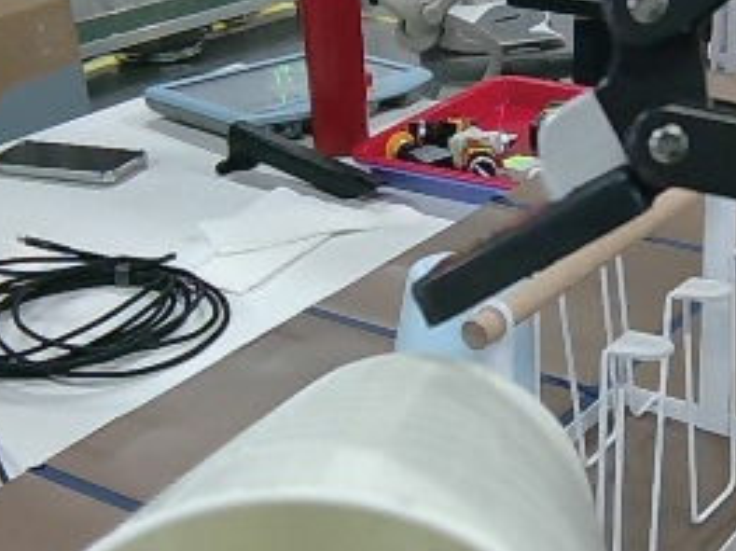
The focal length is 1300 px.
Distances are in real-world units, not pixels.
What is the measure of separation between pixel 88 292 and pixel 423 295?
999mm

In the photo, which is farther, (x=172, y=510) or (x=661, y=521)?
(x=661, y=521)

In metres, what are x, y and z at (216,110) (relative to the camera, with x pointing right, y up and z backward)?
(-0.169, 0.188, -1.519)

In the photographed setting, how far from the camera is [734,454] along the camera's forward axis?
72.6cm

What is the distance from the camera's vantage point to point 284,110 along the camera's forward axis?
4.928 feet

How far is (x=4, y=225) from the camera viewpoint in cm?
132.7

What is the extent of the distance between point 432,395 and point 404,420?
17mm

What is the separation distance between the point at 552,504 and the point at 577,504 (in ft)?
0.049

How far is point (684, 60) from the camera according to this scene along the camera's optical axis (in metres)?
0.175

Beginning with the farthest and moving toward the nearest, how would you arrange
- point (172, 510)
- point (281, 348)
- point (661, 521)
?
1. point (281, 348)
2. point (661, 521)
3. point (172, 510)

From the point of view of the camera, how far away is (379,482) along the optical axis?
150 millimetres

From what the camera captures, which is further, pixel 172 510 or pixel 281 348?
pixel 281 348

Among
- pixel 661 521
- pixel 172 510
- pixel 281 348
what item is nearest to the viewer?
pixel 172 510

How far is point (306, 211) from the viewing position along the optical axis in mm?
1305

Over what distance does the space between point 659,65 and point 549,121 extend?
0.063ft

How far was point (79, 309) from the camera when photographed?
1138 mm

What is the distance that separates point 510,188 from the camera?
1259 millimetres

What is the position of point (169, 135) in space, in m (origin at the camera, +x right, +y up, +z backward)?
(-0.227, 0.162, -1.551)

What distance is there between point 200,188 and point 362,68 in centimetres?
22.0

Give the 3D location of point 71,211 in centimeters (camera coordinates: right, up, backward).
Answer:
(-29.2, 6.4, -134.8)

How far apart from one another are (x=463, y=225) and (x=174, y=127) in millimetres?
607

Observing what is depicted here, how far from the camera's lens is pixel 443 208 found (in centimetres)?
128.8
